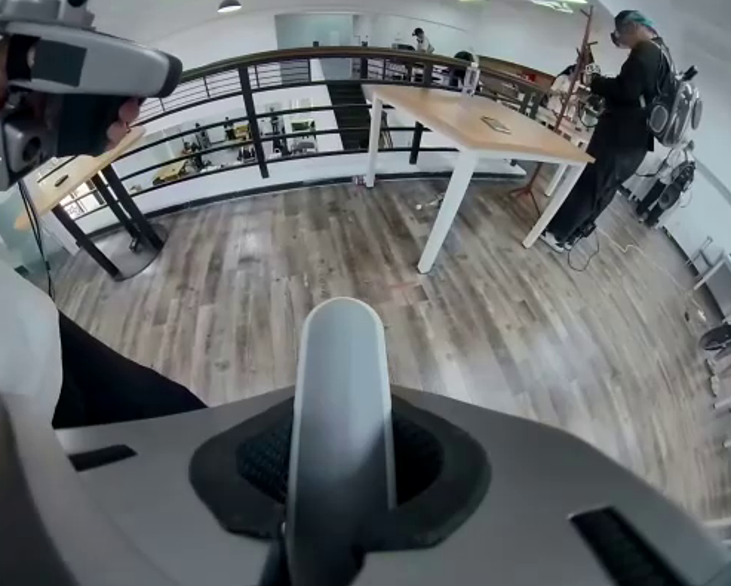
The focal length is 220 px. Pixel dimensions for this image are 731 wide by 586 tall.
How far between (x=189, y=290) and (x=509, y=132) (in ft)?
5.794

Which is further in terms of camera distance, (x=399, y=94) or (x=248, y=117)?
(x=248, y=117)

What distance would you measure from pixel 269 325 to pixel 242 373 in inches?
9.80

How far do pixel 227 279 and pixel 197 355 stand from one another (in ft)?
1.450

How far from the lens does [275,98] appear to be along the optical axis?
11.956 feet

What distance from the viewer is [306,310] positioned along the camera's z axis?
3.488ft

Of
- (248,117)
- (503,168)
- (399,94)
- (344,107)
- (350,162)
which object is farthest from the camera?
(503,168)

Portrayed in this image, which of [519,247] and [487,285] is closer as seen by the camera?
[487,285]

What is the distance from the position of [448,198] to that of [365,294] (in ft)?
1.970

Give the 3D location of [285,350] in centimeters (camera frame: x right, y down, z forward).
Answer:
(-35.3, 26.3, 95.0)

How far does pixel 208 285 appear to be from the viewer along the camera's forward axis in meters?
1.080

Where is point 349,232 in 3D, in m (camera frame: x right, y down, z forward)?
(-0.101, -0.386, 1.380)

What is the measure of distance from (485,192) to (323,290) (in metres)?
1.738

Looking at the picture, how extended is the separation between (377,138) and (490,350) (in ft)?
4.824

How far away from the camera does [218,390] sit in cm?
81.5

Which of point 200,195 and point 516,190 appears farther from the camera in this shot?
point 516,190

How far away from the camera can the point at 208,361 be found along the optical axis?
2.860 ft

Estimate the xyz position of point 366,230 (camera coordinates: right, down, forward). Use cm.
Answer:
(1.2, -40.0, 140.0)

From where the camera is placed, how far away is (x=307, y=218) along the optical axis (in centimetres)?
142.6

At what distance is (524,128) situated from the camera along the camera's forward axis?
82.5cm

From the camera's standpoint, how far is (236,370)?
2.867 ft

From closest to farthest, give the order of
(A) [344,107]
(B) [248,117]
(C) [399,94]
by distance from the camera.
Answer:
(C) [399,94], (B) [248,117], (A) [344,107]

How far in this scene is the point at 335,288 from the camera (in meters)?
1.147
